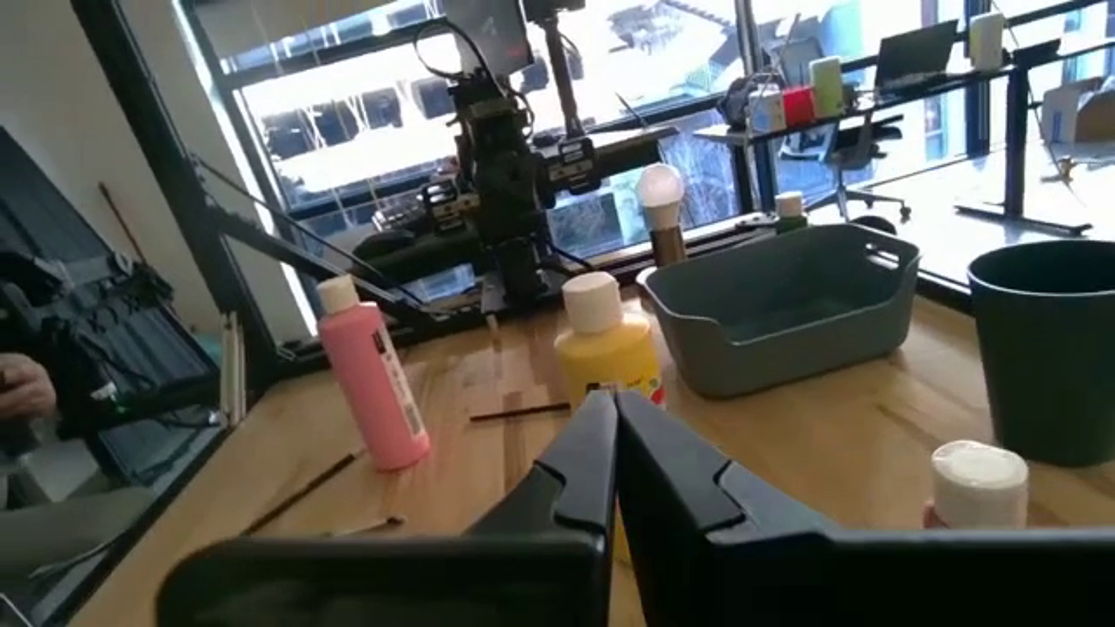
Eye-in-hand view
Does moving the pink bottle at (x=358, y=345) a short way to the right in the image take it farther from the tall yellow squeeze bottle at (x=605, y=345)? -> no
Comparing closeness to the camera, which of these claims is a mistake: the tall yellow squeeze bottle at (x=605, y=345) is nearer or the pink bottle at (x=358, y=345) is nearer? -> the pink bottle is nearer
